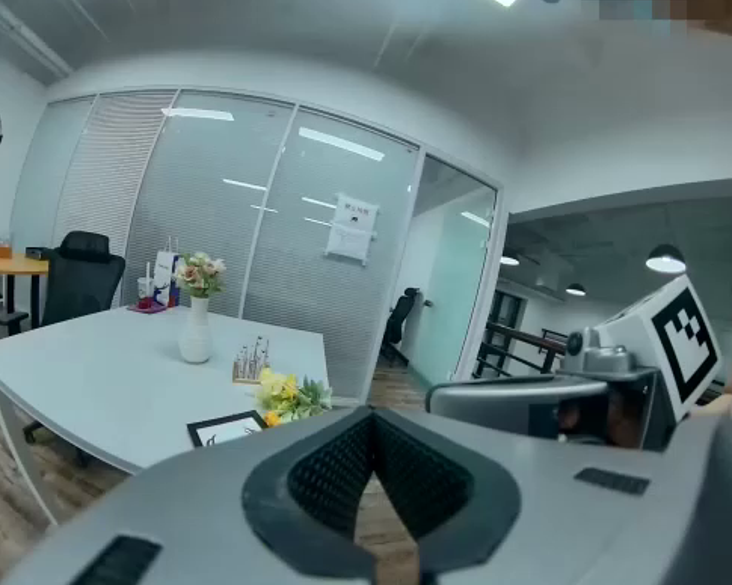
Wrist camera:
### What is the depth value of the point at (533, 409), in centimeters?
I'd say 9.4 centimeters.

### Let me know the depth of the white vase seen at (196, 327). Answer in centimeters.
59.3 centimeters, roughly.

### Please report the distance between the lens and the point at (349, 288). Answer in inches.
Estimated at 69.1 inches.

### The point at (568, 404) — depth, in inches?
Looks like 3.5 inches.

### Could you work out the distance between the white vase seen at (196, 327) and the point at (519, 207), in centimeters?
~257.6 centimeters

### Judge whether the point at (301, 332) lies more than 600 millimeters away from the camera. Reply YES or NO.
YES.

